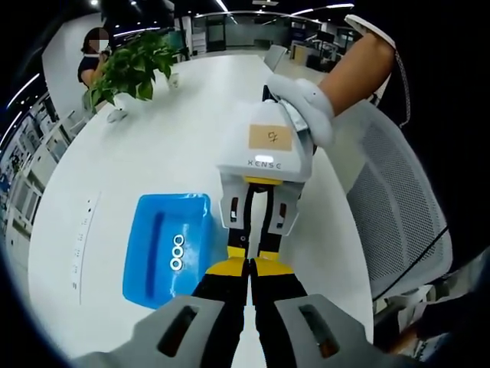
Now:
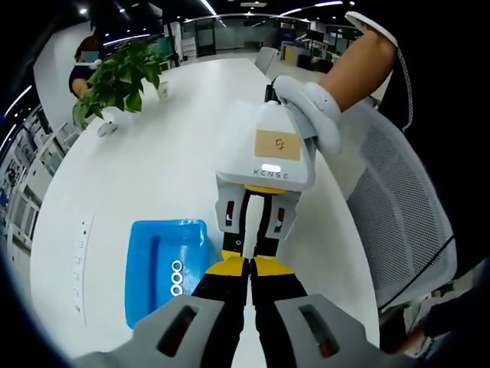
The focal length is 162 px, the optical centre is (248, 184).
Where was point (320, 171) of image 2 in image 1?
[321, 166]
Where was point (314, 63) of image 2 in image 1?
[323, 64]
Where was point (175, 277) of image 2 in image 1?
[176, 250]
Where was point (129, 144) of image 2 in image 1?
[138, 130]
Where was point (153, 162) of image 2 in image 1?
[162, 147]
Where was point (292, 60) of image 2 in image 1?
[302, 59]
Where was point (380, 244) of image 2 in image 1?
[376, 236]
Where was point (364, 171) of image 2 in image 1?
[363, 166]
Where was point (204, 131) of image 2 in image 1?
[212, 121]
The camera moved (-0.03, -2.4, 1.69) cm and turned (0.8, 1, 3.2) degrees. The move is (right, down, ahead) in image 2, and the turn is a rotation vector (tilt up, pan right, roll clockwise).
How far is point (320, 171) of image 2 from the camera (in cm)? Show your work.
Match in image 1: (321, 166)
Lens distortion: too large to triangulate
Estimated depth ≈ 32.4 cm
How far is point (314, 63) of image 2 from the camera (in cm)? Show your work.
Match in image 1: (323, 64)
Lens distortion: too large to triangulate
Estimated depth ≈ 357.2 cm
